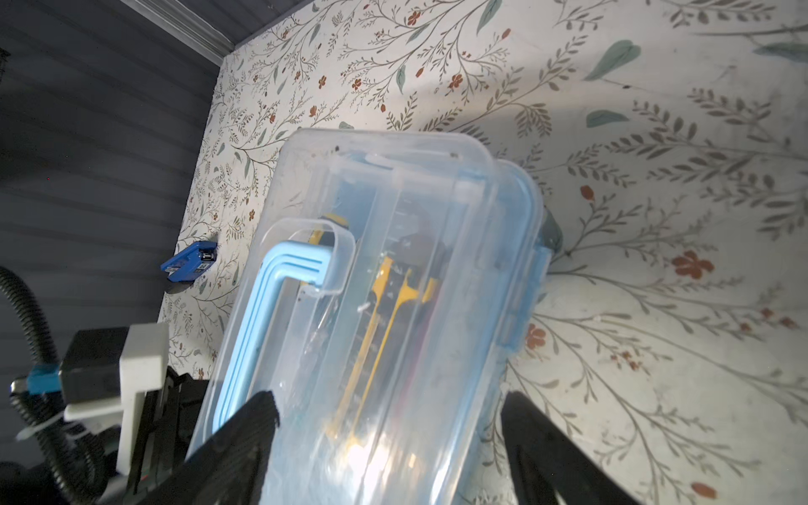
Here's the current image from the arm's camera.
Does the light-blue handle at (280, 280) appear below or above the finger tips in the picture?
above
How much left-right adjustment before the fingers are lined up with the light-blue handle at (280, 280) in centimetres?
5.8 cm left
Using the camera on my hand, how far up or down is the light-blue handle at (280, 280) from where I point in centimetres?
0.2 cm up
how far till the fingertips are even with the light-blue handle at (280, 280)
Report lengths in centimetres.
7.0 cm
